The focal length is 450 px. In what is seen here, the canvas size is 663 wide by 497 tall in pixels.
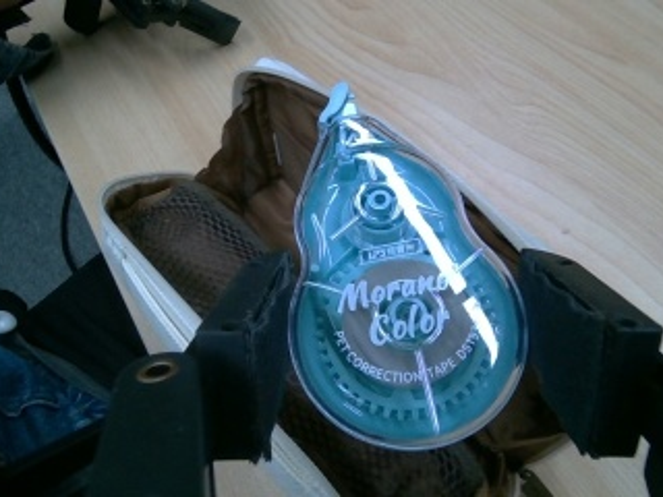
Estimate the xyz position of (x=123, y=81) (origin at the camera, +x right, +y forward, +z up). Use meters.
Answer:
(-0.164, 0.368, 0.132)

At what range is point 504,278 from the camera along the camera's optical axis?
0.270 ft

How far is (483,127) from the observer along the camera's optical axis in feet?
0.941

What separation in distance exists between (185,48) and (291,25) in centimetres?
8.8

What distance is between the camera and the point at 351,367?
0.081 metres

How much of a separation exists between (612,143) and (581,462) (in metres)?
0.186

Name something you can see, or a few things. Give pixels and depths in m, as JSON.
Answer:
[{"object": "teal correction tape dispenser", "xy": [405, 311], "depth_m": 0.079}]

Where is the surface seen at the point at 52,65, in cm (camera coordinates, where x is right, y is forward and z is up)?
(-23.1, 39.2, 15.3)

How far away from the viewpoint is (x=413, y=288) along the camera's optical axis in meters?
0.080

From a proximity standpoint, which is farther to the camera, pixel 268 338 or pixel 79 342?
pixel 79 342

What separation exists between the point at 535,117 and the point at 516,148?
28 millimetres

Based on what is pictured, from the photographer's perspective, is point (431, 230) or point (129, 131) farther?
point (129, 131)

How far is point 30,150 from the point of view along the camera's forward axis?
4.097ft

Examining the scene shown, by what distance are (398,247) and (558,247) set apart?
0.198m

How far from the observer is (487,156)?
27.7 centimetres

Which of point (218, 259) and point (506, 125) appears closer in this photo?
point (218, 259)

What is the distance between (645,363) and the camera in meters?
0.063

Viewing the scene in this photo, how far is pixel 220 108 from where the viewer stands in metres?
0.337
